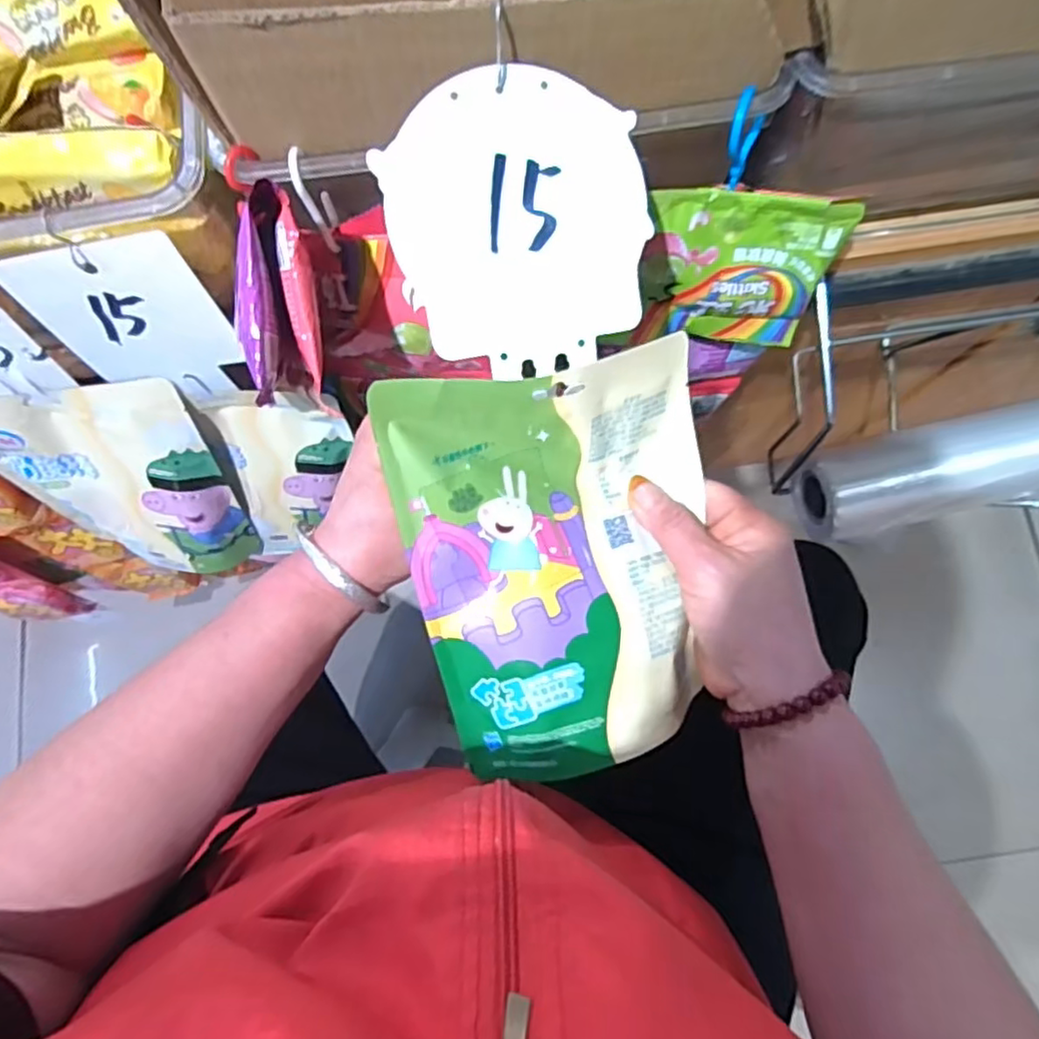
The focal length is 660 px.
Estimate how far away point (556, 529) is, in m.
0.305
